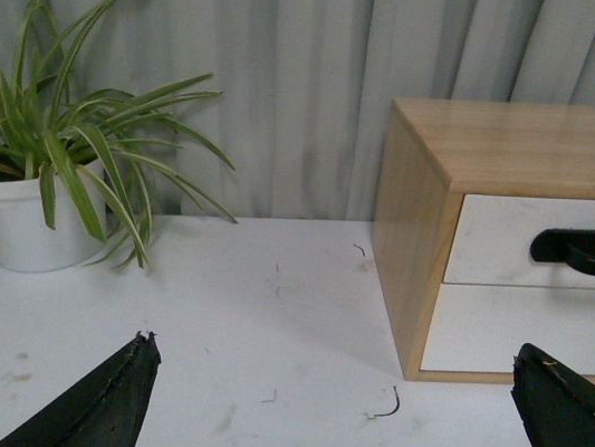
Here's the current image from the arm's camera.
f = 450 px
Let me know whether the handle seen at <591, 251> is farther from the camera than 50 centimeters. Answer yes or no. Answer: no
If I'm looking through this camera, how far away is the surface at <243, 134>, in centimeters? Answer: 64.6 centimeters
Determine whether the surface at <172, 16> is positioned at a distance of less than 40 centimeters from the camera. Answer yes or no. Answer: no
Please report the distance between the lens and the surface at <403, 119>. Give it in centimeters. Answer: 49.5 centimeters
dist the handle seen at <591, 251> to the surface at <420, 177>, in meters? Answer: 0.146 meters
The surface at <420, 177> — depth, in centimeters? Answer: 40.9 centimeters
